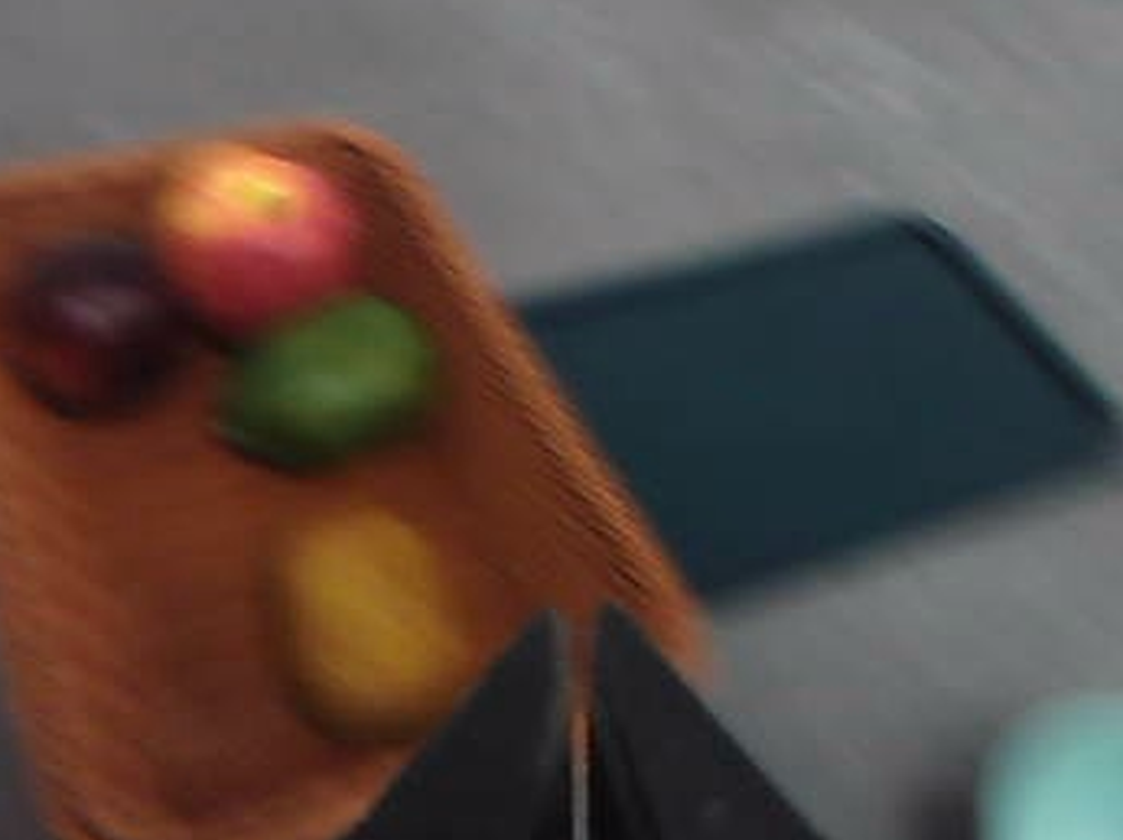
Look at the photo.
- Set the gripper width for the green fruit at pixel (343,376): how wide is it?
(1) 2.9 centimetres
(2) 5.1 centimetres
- (2)
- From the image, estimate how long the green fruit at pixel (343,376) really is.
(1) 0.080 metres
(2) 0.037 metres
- (1)
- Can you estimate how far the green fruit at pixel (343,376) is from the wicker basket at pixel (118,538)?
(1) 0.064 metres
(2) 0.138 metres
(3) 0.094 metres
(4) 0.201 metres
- (3)
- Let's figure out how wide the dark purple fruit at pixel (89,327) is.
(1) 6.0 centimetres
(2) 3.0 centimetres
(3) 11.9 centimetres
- (1)
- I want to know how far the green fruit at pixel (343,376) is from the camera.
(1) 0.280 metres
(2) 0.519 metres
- (2)
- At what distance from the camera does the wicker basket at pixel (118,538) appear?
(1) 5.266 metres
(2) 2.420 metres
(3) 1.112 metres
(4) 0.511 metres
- (4)
